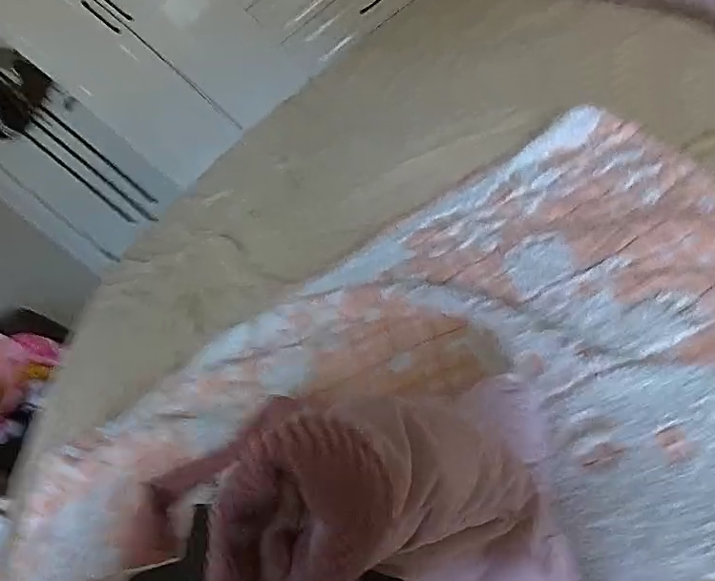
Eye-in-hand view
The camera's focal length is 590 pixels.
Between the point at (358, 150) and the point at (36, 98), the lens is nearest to the point at (358, 150).
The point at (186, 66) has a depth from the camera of 230.3 centimetres.
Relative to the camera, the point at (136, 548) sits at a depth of 47.8 centimetres.
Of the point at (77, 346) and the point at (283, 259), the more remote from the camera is the point at (77, 346).
